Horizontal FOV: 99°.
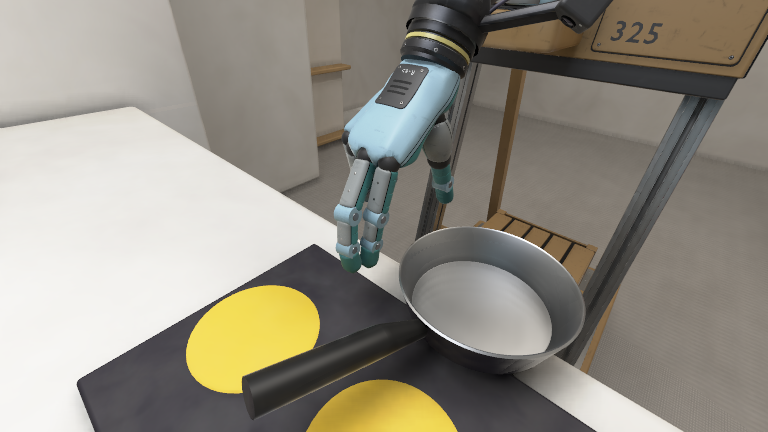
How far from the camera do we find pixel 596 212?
1.874 meters

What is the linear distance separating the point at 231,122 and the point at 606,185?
225.2cm

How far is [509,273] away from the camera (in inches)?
13.27

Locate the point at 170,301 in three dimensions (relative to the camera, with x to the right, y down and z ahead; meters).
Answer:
(-0.203, 0.081, 0.316)

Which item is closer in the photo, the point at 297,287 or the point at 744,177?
the point at 297,287

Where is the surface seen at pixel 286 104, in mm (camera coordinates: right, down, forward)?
(-509, -582, 1731)

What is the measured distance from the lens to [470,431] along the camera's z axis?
8.58 inches

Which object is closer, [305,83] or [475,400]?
[475,400]

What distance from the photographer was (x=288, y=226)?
0.422 m

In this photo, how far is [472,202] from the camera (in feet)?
6.312

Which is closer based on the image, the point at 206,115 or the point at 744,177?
the point at 206,115

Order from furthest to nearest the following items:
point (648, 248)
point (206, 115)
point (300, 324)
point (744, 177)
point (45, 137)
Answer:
point (744, 177) → point (648, 248) → point (206, 115) → point (45, 137) → point (300, 324)

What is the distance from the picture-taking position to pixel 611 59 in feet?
1.756

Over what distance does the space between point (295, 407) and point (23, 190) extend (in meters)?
0.545

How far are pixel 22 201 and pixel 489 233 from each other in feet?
2.005

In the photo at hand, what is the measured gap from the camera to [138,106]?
846 mm

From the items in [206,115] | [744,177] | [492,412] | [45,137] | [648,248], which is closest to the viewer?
[492,412]

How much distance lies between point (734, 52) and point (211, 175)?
2.525 ft

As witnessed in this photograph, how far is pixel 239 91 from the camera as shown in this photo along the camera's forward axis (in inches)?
59.90

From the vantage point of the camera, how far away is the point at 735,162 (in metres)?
2.494

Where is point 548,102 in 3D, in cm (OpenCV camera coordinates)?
(157.1, -108.4, 316.8)

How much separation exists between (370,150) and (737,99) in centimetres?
337.6

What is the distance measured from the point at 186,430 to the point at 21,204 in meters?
0.454
